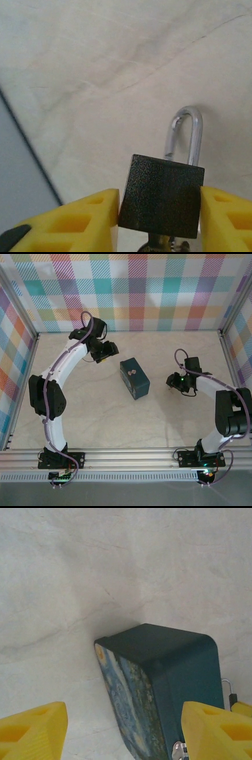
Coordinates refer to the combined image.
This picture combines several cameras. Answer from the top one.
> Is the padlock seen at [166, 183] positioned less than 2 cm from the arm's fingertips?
yes
